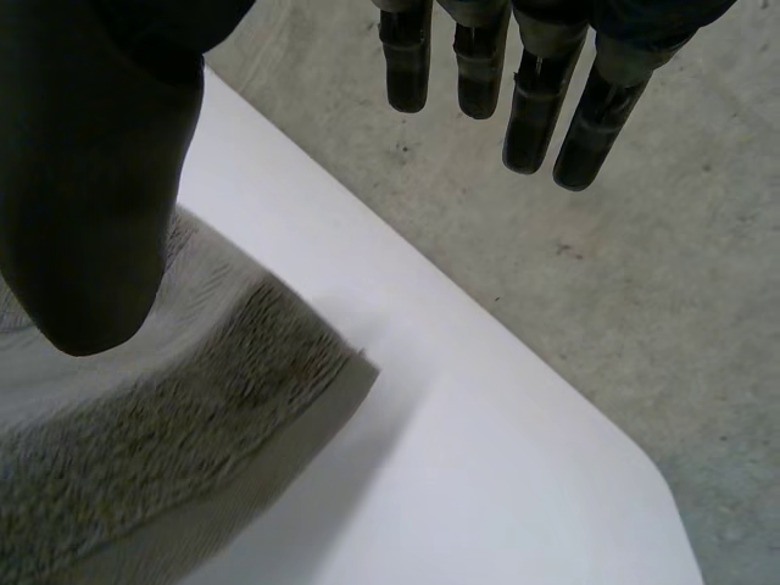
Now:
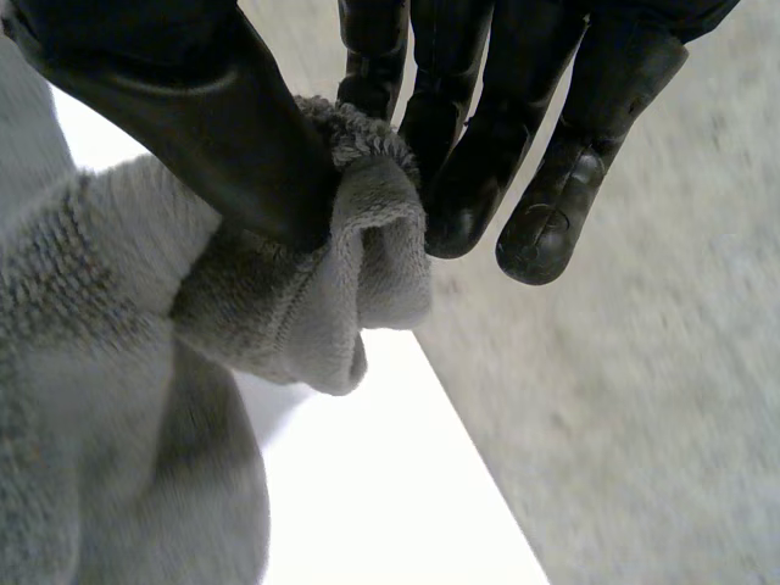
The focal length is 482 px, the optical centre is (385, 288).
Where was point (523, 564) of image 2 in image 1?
[578, 408]
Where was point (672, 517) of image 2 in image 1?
[716, 299]
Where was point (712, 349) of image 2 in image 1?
[699, 97]
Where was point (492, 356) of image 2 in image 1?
[471, 207]
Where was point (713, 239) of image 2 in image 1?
out of view
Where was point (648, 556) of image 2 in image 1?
[705, 351]
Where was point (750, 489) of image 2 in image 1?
out of view
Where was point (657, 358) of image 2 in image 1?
[644, 134]
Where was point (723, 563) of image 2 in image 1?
out of view
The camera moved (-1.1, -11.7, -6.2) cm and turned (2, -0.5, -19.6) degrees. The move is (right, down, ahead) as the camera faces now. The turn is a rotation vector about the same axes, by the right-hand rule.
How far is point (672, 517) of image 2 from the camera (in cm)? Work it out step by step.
Match in image 1: (716, 299)
Lens distortion: small
Without the rotation = (716, 299) rotated by (-2, 0.5, 19.6) degrees = (698, 428)
Shift in y = 428 - 517 = -89 px
Pixels from centre = 428 - 288 = 140 px
Depth = (focal length * move down - pixels from centre * move ahead) / shift = (482 * (-11.7) - 140 * (-6.2)) / (-89) = (-5639.4 - (-868)) / (-89) = -4771.4 / (-89) = 53.6 cm
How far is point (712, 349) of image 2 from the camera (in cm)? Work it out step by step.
Match in image 1: (699, 97)
Lens distortion: small
Without the rotation = (699, 97) rotated by (-2, 0.5, 19.6) degrees = (745, 231)
Shift in y = 231 - 349 = -118 px
Pixels from centre = 231 - 288 = -57 px
Depth = (focal length * move down - pixels from centre * move ahead) / shift = (482 * (-11.7) - (-57) * (-6.2)) / (-118) = (-5639.4 - 353.4) / (-118) = -5992.8 / (-118) = 50.8 cm
